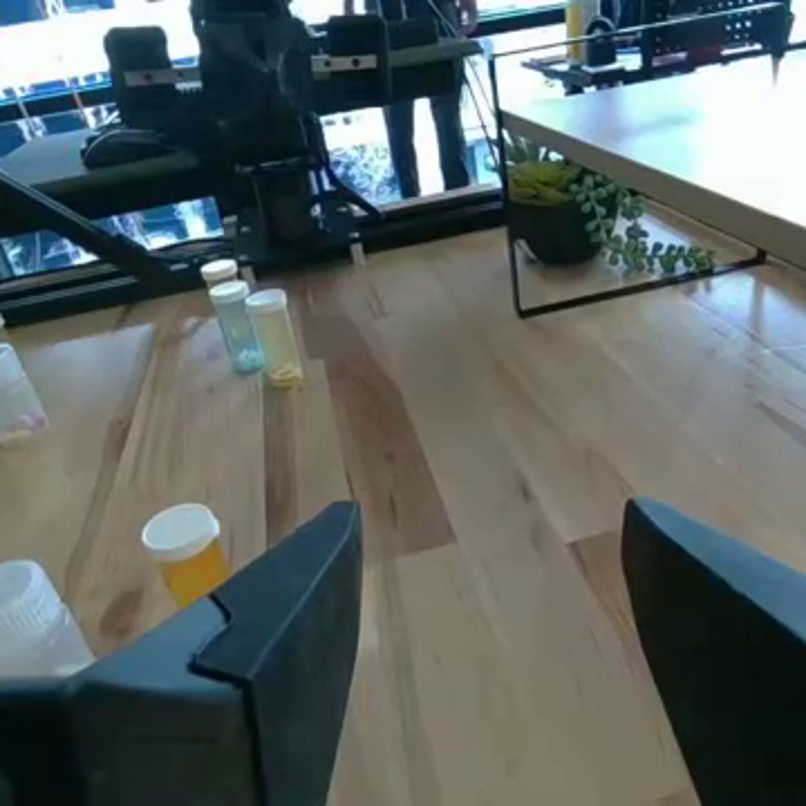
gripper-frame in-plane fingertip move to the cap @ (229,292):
left 0.15 m / down 0.05 m
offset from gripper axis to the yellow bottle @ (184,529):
left 0.10 m / down 0.08 m
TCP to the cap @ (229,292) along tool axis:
0.39 m
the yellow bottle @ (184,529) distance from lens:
0.27 m
